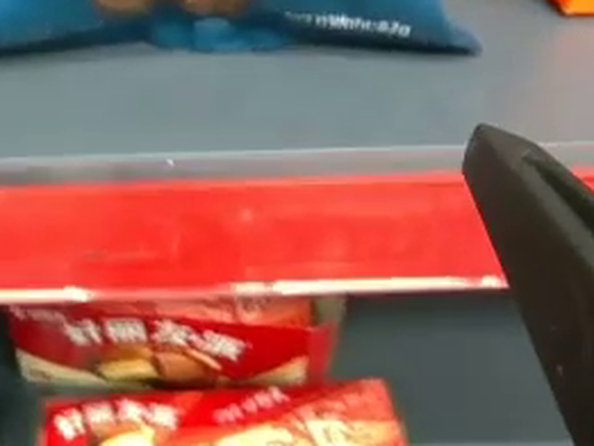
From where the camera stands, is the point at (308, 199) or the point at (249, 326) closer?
the point at (308, 199)
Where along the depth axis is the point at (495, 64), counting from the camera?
roughly 29.0 centimeters
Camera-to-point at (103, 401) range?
roughly 46.3 centimeters
